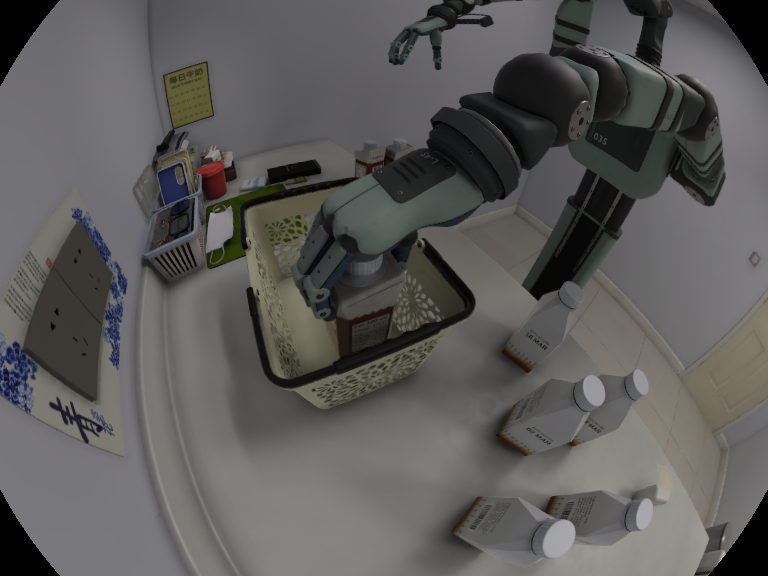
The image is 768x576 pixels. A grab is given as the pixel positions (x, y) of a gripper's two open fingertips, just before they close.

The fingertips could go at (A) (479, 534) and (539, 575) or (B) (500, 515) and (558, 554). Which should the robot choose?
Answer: B

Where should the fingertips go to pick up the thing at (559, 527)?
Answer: [[515, 574], [546, 497]]

